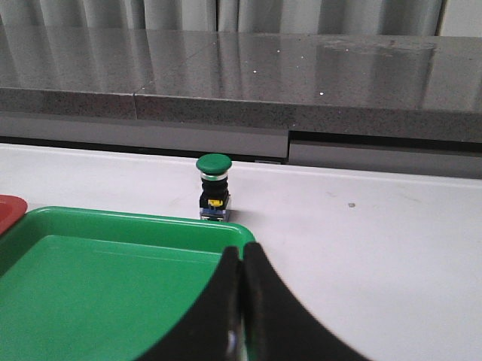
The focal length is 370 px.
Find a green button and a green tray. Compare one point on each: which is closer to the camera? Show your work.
Green button: pixel (215, 163), depth ~ 39.3 cm
Green tray: pixel (98, 283), depth ~ 34.5 cm
Comparison: 34.5 < 39.3
Answer: green tray
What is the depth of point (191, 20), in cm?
102.9
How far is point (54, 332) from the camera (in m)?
0.299
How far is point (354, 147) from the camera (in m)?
0.527
